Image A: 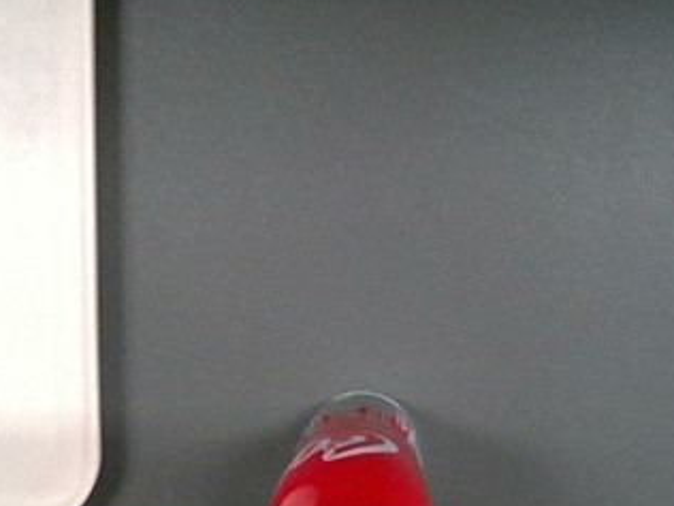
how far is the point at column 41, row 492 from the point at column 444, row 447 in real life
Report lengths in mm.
180
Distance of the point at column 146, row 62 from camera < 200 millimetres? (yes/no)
no
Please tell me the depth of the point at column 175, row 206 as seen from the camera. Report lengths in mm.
358
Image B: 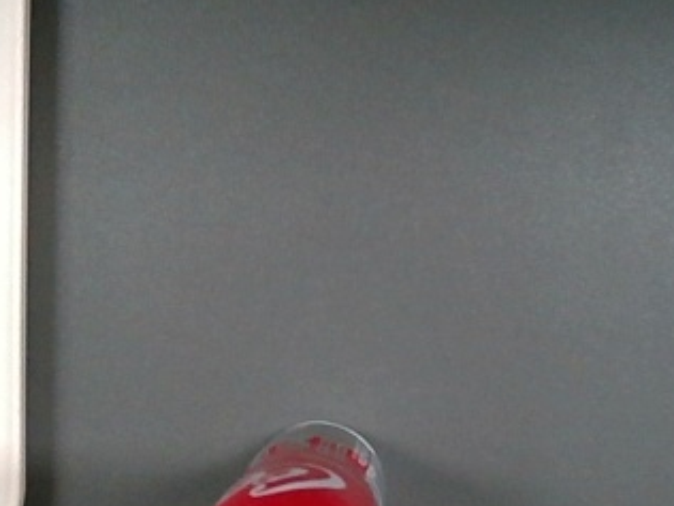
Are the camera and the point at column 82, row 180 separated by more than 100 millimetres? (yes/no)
yes
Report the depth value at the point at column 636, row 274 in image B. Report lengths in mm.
312
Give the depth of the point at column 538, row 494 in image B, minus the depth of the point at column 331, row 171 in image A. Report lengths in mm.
-48
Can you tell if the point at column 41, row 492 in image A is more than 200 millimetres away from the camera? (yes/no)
yes
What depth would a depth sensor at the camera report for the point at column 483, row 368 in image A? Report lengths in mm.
353
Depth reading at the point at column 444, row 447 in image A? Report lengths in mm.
353
